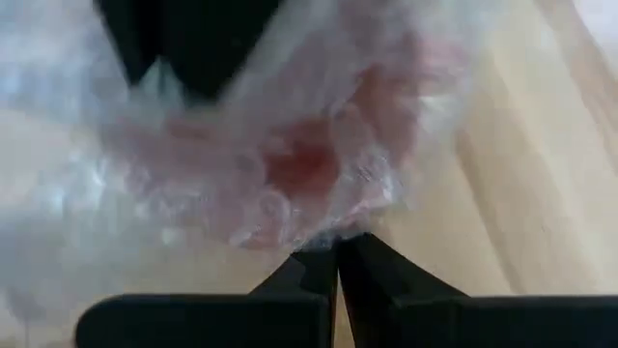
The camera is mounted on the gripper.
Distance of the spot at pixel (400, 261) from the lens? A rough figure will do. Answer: 7 cm
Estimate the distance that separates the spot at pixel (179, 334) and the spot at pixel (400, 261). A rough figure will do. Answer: 5 cm
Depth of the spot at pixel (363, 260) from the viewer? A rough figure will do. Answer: 7 cm
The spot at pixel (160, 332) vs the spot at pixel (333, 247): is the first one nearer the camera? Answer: Yes
